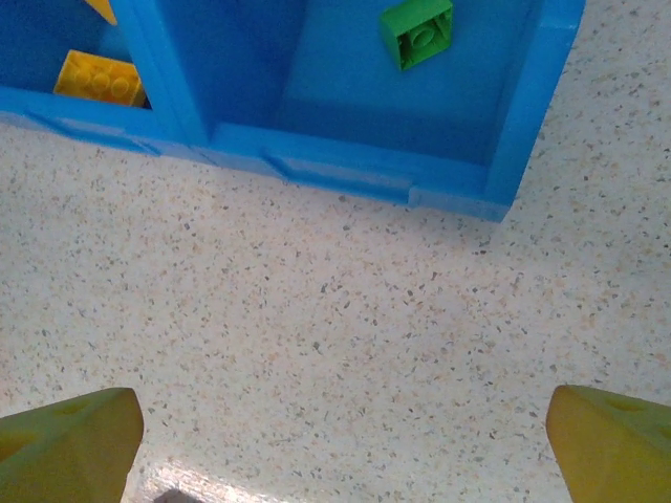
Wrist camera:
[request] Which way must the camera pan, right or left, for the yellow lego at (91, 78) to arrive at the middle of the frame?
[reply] left
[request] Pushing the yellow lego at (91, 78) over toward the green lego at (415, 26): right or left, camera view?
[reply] right
